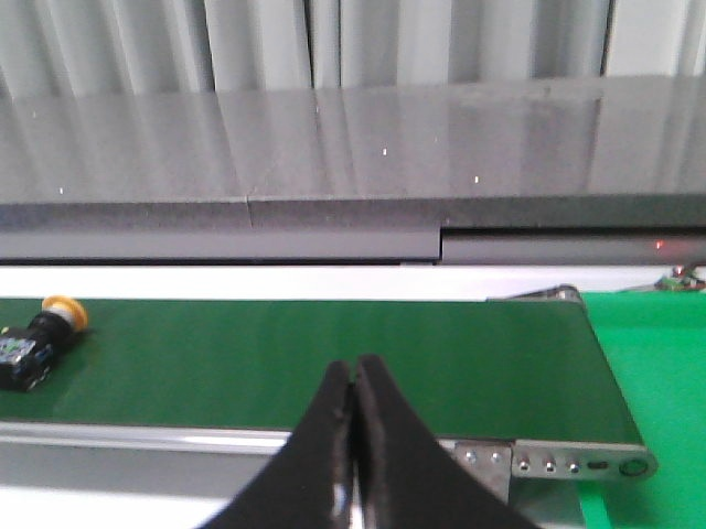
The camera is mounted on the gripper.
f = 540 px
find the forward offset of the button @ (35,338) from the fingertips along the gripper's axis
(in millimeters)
269
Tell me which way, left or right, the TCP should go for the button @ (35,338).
left
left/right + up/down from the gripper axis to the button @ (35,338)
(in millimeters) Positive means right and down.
[-240, 135]
